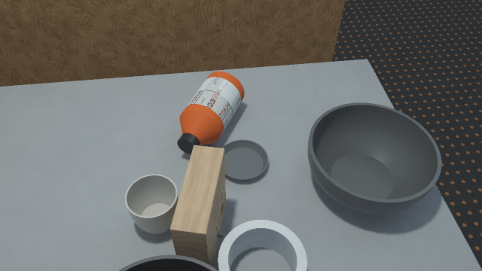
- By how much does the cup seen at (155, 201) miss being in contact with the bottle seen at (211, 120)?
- 7.0 centimeters.
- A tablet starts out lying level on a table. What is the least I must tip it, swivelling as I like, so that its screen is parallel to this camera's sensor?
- 42 degrees.
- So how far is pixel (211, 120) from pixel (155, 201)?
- 13.4 centimeters.
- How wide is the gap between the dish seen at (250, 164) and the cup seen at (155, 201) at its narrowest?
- 8.0 centimeters.
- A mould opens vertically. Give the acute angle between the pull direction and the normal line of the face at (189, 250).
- 90 degrees.
